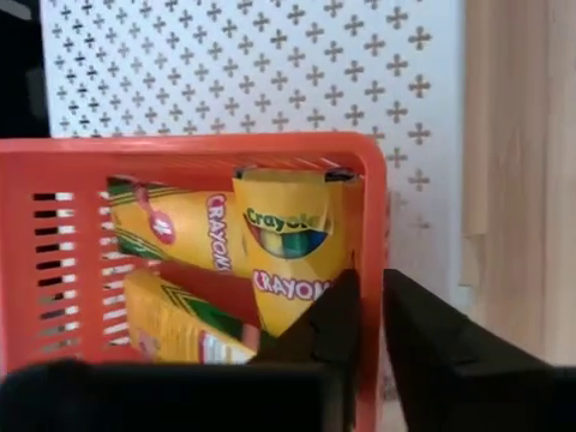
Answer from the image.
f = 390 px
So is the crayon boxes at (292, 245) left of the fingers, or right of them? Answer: Left!
